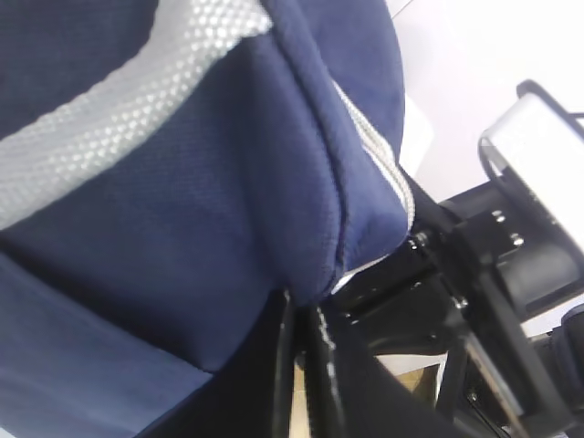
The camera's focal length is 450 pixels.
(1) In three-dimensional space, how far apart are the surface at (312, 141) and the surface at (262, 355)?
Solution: 1.8 inches
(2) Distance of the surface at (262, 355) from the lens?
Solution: 3.3 inches
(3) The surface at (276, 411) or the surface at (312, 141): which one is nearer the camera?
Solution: The surface at (276, 411)
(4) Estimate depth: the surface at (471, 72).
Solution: 32.7 inches
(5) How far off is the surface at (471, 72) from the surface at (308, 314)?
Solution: 33.0 inches
